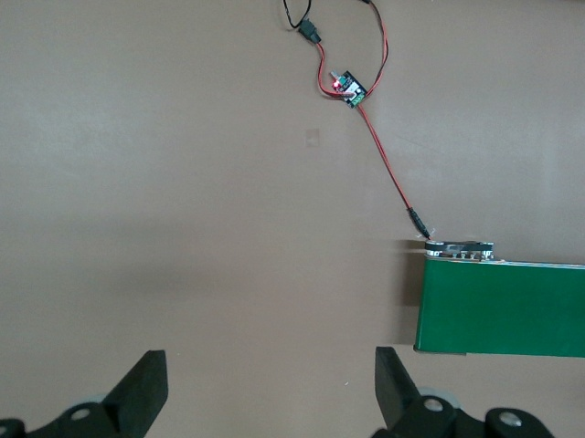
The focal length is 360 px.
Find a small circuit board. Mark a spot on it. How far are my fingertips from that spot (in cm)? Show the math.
Where the fingertips would meet: pixel (273, 356), depth ≈ 16.4 cm
Small circuit board: pixel (345, 84), depth ≈ 56.1 cm
Ahead = object depth − fingertip depth = 56.1 − 16.4 = 39.7 cm
Right of the fingertips ≈ 9.1 cm
Down from the fingertips ≈ -28.3 cm
Straight-line distance = √(ahead² + right² + down²) = √(39.7² + 9.1² + (-28.3)²) = 49.6 cm
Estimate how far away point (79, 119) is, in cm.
56.0
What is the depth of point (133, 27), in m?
0.545
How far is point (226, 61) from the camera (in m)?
0.556
